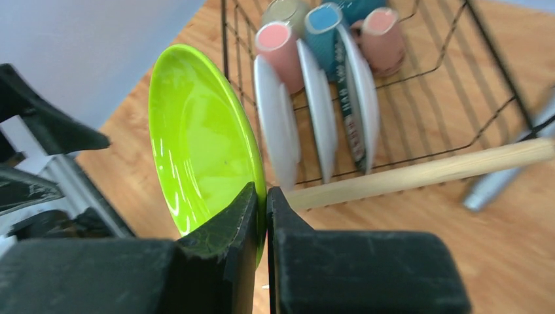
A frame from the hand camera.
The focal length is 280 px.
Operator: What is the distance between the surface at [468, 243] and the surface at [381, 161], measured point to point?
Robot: About 15.5 centimetres, straight-line.
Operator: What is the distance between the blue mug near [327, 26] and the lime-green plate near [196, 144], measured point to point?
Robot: About 29.7 centimetres, straight-line.
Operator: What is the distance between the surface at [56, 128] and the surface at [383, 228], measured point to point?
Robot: About 42.9 centimetres, straight-line.
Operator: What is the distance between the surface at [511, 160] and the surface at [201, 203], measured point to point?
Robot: About 23.5 centimetres, straight-line.
